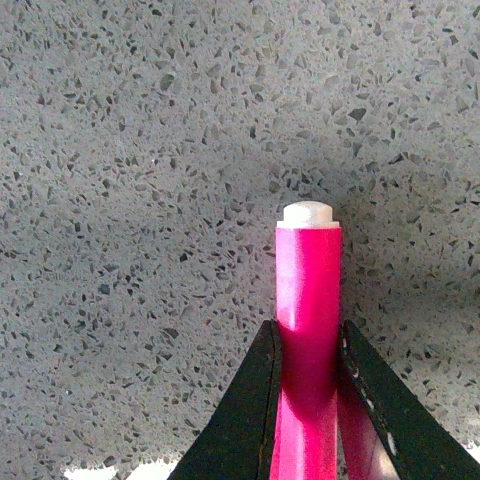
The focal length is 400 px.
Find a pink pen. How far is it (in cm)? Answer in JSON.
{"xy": [308, 237], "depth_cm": 8.7}
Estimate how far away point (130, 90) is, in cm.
10.9
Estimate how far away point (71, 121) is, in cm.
11.3
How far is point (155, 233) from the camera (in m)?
0.11
